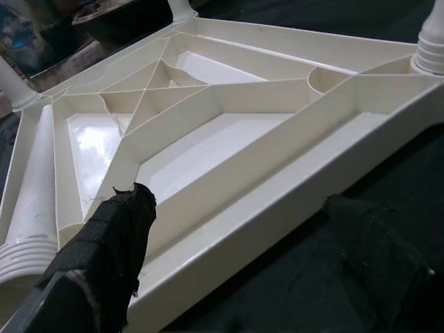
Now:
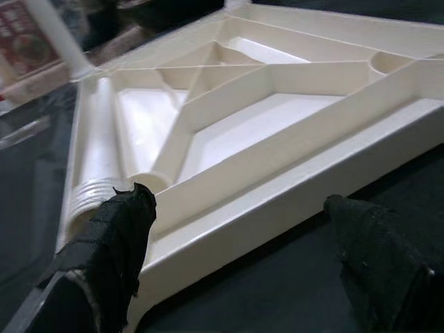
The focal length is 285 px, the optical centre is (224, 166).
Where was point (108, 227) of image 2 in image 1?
on the gripper
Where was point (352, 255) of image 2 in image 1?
on the gripper
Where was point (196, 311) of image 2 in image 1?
out of view
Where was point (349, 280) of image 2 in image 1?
on the gripper
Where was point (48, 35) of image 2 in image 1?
out of view
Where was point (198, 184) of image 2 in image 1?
hidden
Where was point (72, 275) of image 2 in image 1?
on the gripper
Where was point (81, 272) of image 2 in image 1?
on the gripper
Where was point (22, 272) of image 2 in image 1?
out of view
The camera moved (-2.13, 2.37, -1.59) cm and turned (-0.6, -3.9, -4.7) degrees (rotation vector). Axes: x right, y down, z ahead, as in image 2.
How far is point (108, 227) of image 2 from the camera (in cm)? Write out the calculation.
Match in image 1: it moves with the camera, so can't triangulate
Estimated depth ~ 7.1 cm
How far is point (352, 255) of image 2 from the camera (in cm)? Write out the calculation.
Match in image 1: it moves with the camera, so can't triangulate
Estimated depth ~ 8.5 cm
